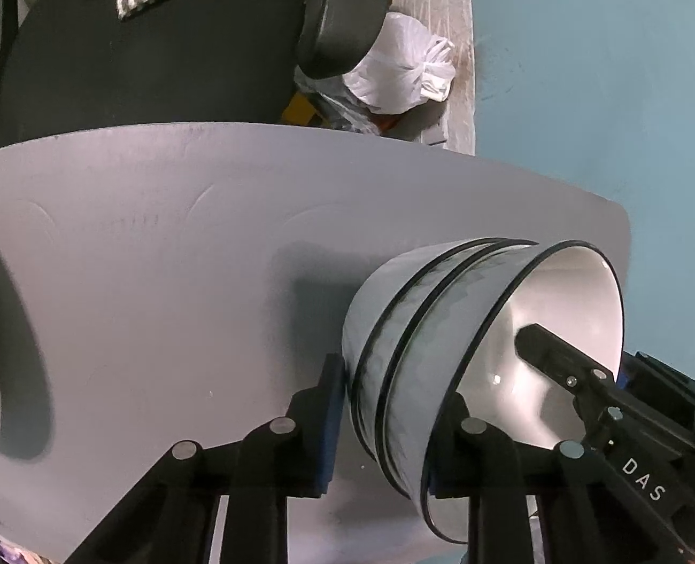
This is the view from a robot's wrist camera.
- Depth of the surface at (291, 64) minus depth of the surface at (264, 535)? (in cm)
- 25.7cm farther.
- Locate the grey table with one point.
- (163, 240)
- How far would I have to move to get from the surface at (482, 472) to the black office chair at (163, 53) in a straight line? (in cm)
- It comes to 43.0cm.
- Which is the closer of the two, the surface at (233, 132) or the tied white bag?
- It's the surface at (233, 132).
